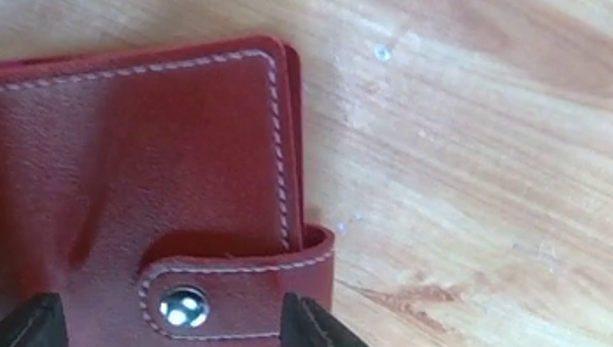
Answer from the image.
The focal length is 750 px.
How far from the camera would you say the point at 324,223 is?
17.5 cm

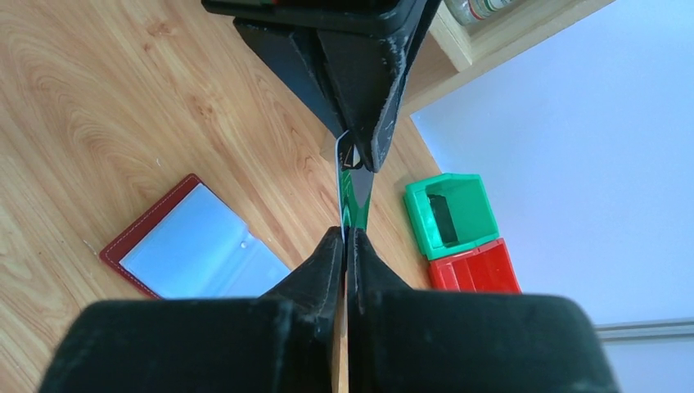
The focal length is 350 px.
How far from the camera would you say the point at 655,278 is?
65.2 cm

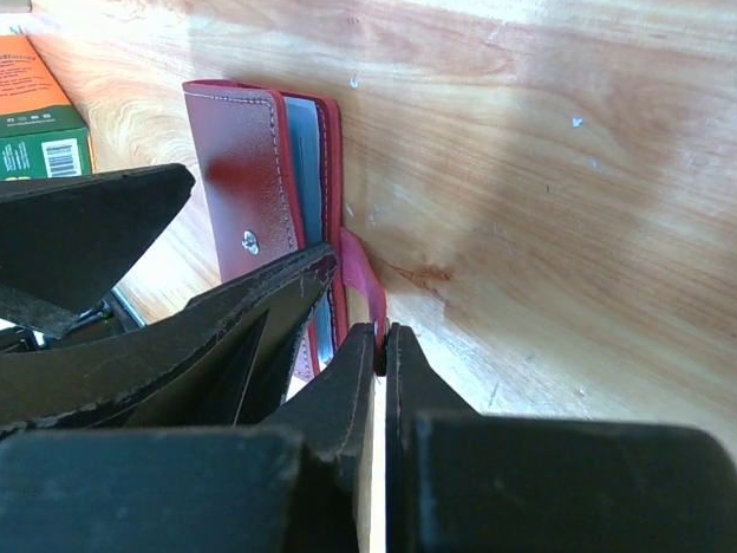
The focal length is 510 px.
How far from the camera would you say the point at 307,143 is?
15.9 cm

